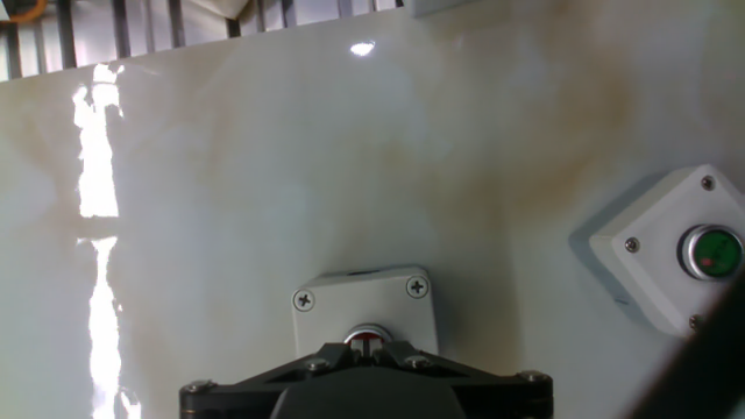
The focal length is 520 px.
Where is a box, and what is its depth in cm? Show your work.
Position in the image: (363, 305)
Opposite edges: (292, 320), (433, 308)
Apparent size = √((433 − 292)² + (320 − 308)²) = 142 px
Real size ≈ 7.2 cm
Depth = focal length × real size ÷ apparent size = 520 × 7.2 ÷ 142 = 26.4 cm
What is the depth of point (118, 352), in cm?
35.6
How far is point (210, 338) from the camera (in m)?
0.354
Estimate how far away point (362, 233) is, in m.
0.354
